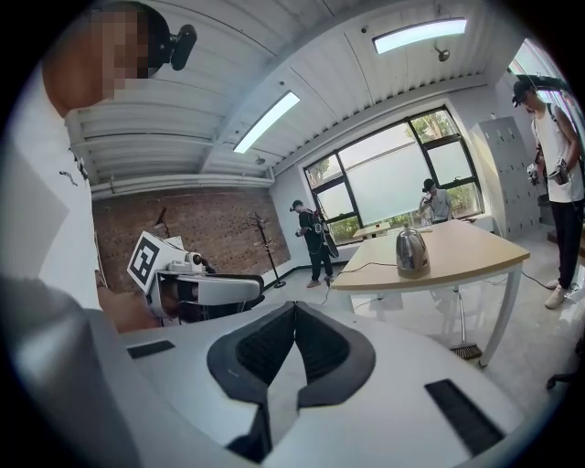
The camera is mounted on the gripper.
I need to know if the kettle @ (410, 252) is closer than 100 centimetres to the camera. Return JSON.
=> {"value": true}
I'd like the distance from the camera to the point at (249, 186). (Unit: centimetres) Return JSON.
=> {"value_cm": 330.9}
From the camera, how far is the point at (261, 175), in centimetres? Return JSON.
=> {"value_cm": 363.9}
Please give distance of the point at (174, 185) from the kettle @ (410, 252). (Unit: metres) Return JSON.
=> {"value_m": 2.998}
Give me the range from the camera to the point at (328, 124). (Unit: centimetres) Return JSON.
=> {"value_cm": 226.6}
